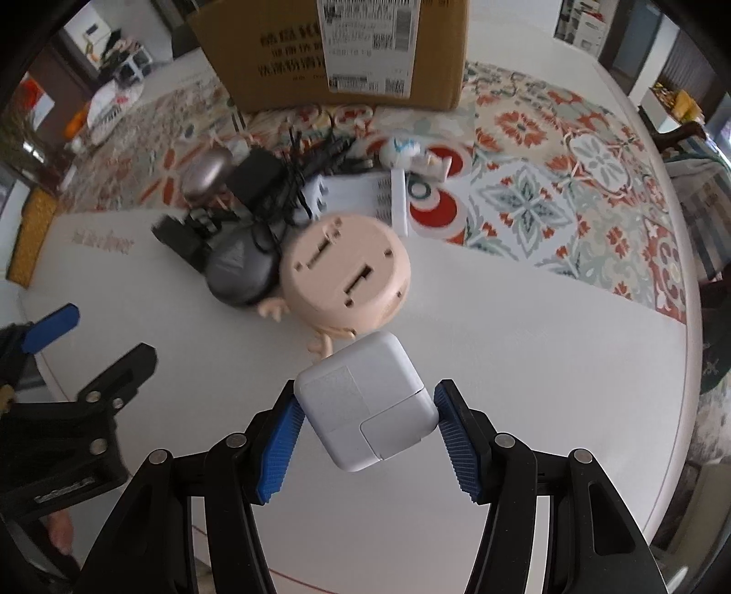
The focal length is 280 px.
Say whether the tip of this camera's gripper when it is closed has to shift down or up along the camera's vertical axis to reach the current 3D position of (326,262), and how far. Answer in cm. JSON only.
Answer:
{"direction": "up", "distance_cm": 6.3}

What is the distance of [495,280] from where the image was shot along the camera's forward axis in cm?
16.3

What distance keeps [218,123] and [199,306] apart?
0.770 ft

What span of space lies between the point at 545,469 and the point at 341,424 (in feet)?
0.226

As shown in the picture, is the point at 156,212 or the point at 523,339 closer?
the point at 523,339

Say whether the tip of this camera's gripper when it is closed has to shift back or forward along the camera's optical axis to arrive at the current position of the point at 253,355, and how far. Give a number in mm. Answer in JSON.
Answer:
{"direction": "forward", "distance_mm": 41}

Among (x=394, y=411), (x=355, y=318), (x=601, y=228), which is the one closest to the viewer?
(x=394, y=411)

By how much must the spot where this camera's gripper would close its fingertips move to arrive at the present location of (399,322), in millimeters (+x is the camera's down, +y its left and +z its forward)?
(-32, -17, 35)

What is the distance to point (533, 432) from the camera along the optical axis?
0.139 meters

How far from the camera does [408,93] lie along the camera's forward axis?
0.185 m

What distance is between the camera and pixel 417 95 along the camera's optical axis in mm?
185

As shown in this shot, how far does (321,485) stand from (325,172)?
20.7 centimetres

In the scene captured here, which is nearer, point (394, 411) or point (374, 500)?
point (394, 411)

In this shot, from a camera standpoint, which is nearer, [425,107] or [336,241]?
[336,241]

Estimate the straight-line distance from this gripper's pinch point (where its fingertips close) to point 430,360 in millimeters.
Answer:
45

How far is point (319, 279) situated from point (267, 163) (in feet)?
0.354

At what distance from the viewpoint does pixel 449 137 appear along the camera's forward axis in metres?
0.193

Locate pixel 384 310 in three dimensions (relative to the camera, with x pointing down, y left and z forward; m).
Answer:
(-0.002, -0.007, 0.139)

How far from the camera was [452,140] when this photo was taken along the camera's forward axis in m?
0.192

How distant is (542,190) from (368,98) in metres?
0.170

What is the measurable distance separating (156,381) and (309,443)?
5.52 inches

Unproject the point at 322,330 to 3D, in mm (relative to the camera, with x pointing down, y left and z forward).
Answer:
(8, 24, 139)

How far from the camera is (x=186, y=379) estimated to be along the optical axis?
0.173 metres

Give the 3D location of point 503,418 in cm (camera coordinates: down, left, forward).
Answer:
(6.1, -7.9, 14.4)

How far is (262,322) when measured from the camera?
0.175 metres

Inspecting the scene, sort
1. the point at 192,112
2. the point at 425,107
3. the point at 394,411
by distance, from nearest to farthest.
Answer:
the point at 394,411, the point at 425,107, the point at 192,112

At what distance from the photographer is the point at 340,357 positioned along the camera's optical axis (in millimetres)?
96
